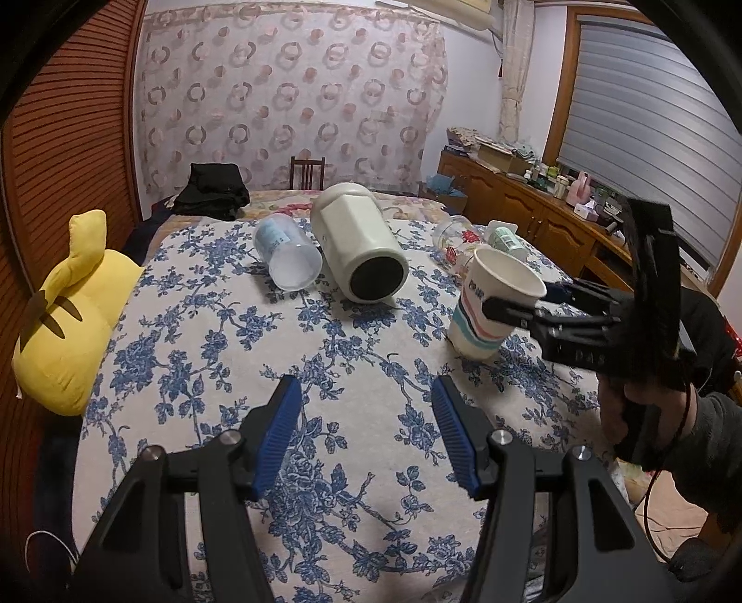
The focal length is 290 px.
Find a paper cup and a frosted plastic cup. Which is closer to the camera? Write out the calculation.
Paper cup: at (474, 317), depth ≈ 22.5 cm
Frosted plastic cup: at (288, 255), depth ≈ 26.2 cm
Depths: 22.5 < 26.2
Answer: paper cup
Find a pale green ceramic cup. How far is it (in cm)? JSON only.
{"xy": [357, 246], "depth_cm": 25.0}
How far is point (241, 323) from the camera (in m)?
0.241
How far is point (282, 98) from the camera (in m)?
1.491
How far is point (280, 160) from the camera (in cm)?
178.7
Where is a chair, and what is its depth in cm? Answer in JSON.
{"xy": [307, 173], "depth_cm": 190.6}
